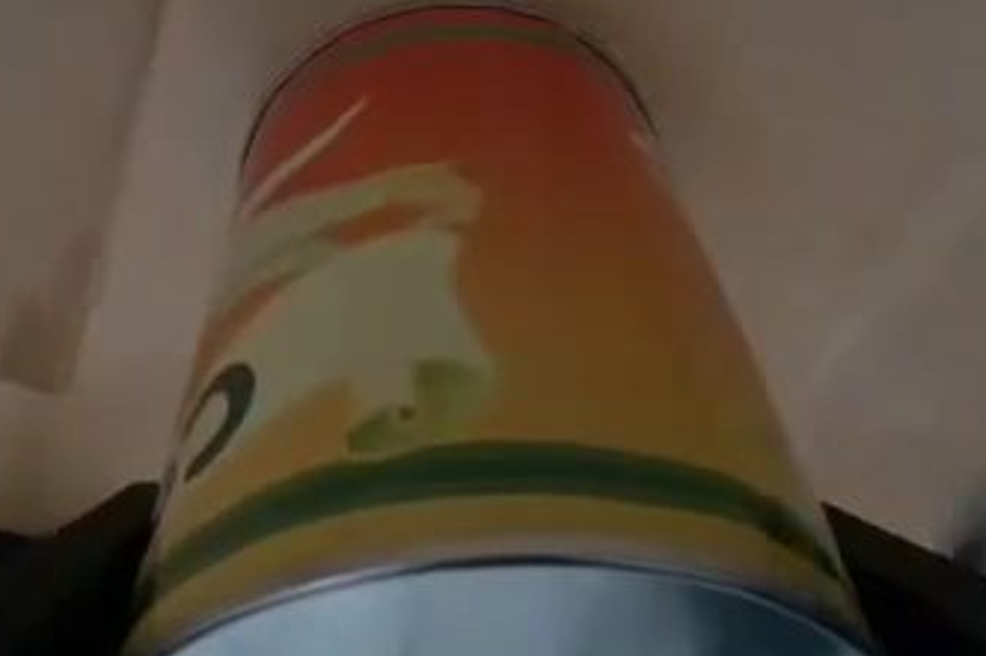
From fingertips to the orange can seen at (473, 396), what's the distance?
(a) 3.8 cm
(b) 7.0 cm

a

